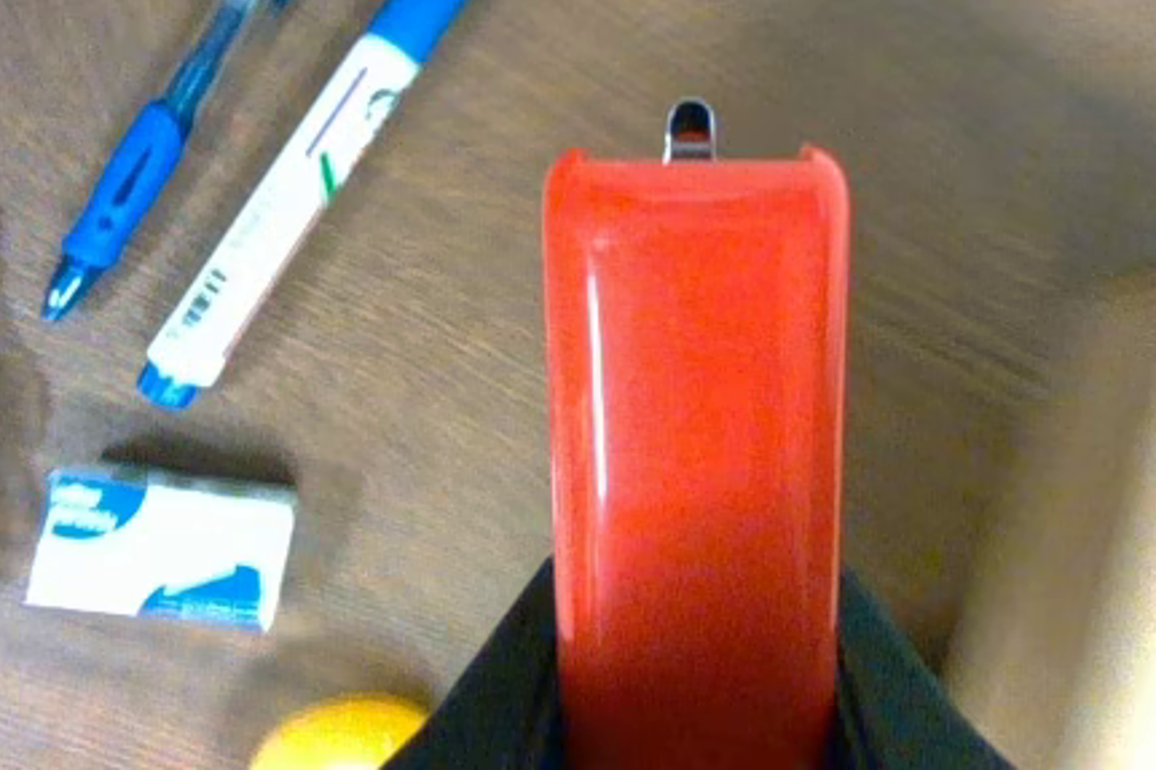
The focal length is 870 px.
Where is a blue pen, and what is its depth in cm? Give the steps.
Location: (368, 84)
Edge pixels: (290, 142), (345, 179)
Size in pixels = √((345 − 290)² + (179 − 142)²) = 66 px
Physical size ≈ 1.5 cm
Distance from the camera = focal length × physical size ÷ size in pixels = 870 × 1.5 ÷ 66 = 19.8 cm
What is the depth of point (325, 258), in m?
0.227
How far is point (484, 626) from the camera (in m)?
0.238
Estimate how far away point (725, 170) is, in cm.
6.2
